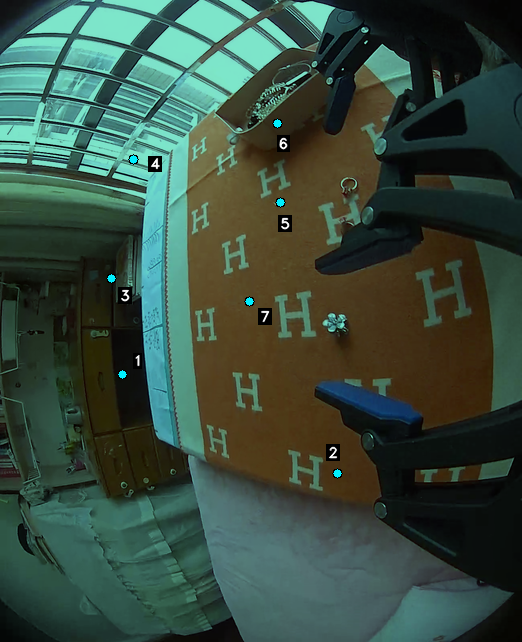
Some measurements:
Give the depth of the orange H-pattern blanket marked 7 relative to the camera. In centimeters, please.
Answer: about 28.8 centimetres
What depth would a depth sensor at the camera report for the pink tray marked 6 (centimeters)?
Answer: about 21.9 centimetres
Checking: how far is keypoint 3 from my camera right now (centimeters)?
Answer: about 106.2 centimetres
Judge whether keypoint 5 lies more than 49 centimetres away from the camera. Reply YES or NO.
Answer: NO
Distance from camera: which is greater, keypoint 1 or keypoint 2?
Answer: keypoint 1
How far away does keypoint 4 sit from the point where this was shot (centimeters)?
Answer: about 72.8 centimetres
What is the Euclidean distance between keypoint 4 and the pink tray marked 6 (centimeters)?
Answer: about 83.1 centimetres
